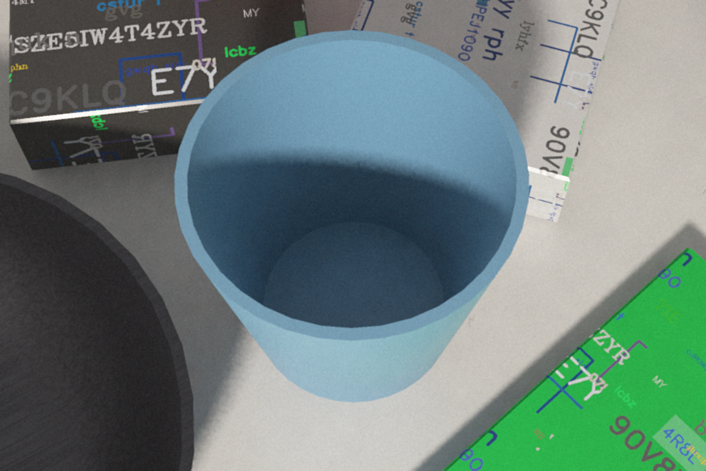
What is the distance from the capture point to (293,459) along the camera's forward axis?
334 mm

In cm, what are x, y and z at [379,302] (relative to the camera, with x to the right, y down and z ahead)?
(0.8, 2.0, 35.1)

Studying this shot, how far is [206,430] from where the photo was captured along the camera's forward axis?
33.8 centimetres

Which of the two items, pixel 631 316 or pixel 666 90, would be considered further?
pixel 666 90

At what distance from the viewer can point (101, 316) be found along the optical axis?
1.076 feet

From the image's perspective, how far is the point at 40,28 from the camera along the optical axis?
366 mm

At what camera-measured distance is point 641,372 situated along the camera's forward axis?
33.5 cm

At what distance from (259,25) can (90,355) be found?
112 mm

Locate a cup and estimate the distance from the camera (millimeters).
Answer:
[351, 204], 356 millimeters

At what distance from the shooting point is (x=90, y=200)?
0.372m

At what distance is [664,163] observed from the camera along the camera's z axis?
37.6cm

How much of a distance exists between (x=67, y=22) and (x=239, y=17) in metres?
0.053

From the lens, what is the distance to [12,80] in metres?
0.357

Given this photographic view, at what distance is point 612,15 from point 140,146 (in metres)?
0.151

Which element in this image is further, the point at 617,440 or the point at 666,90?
the point at 666,90

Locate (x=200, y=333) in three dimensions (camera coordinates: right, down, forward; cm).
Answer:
(-4.5, 2.9, 35.1)

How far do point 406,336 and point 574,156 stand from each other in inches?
4.06

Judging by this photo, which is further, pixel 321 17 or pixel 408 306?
pixel 321 17
